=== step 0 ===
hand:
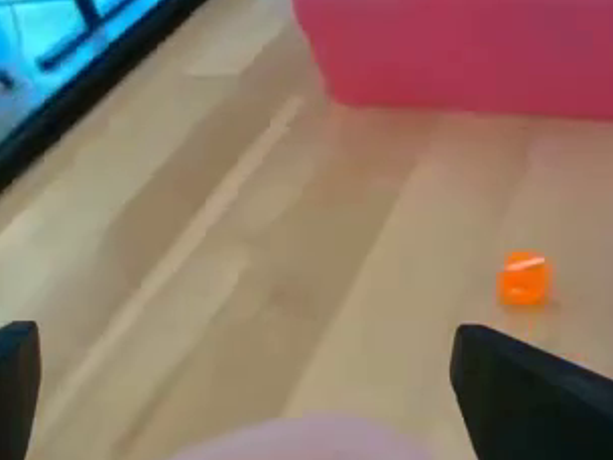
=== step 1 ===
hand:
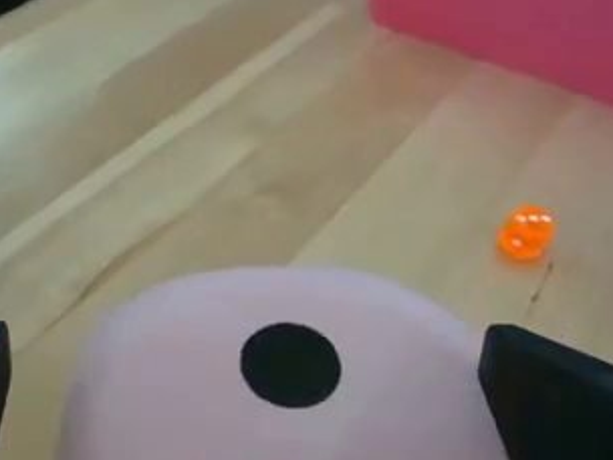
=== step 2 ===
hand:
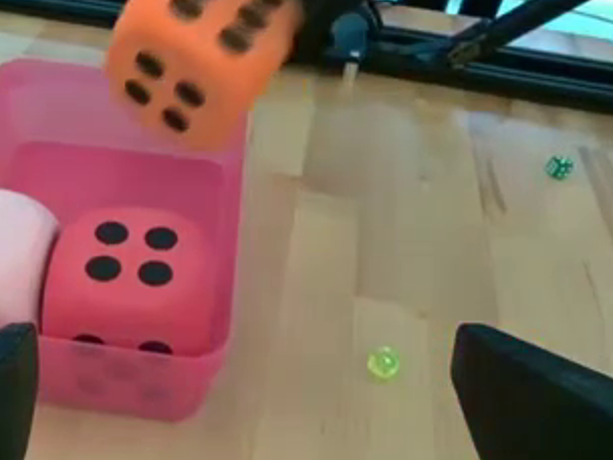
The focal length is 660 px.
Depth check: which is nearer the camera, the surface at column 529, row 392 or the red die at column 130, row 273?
The surface at column 529, row 392
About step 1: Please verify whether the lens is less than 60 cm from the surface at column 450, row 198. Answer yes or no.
Yes
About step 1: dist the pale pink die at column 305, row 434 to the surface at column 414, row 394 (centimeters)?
1.9 cm
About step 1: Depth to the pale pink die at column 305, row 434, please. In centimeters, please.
9.7 cm
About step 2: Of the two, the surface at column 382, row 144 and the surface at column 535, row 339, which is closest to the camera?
The surface at column 535, row 339
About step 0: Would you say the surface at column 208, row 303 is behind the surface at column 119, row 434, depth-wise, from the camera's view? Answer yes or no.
Yes
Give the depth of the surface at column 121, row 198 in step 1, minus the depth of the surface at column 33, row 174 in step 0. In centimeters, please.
-13.8 cm
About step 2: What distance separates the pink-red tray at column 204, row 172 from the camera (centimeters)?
49.5 cm
